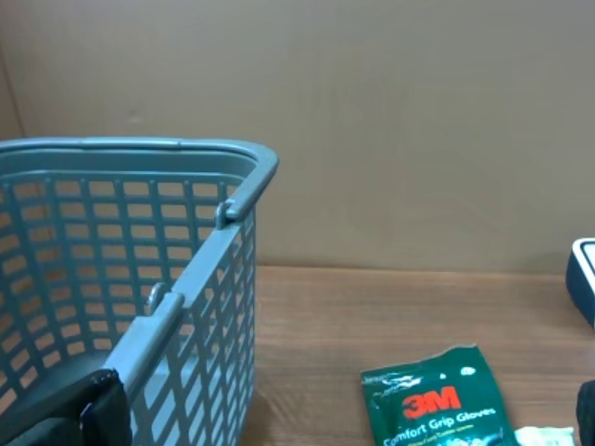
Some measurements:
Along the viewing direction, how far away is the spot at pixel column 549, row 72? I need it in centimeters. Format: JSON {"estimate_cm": 60.5}
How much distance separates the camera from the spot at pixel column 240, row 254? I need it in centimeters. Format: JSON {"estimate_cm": 35.1}
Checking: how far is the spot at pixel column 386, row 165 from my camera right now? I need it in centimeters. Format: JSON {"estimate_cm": 70.8}
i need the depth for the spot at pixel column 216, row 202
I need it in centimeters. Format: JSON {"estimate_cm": 48.0}
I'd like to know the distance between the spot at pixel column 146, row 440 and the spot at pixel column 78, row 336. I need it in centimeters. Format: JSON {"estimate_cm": 36.6}
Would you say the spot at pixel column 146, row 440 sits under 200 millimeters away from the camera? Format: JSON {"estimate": false}
